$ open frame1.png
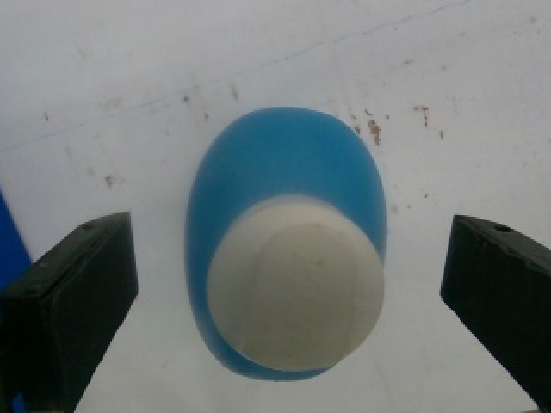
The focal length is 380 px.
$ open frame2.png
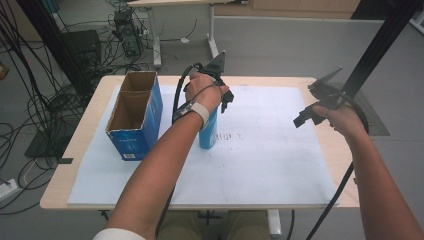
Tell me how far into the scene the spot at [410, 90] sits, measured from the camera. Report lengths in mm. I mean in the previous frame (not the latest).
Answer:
256
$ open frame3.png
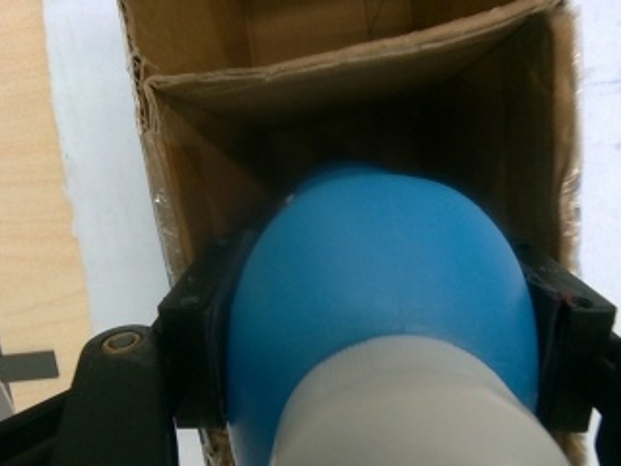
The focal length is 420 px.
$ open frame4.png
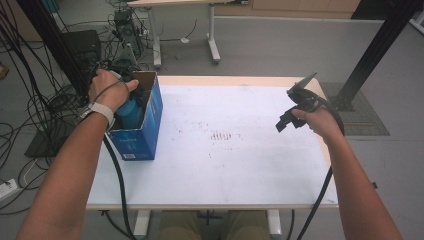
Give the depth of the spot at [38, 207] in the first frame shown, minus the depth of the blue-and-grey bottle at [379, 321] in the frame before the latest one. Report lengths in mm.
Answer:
182
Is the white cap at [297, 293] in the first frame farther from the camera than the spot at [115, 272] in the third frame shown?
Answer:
No.
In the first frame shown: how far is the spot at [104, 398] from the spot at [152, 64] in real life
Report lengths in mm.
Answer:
254
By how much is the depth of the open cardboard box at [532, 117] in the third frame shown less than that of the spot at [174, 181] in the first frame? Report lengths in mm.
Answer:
147
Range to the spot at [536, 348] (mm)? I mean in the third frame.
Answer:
76
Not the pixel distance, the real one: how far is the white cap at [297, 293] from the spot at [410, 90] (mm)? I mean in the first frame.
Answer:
231
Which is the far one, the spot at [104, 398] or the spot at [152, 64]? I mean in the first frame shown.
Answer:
spot at [104, 398]
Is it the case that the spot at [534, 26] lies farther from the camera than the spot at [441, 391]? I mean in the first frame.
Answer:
No.
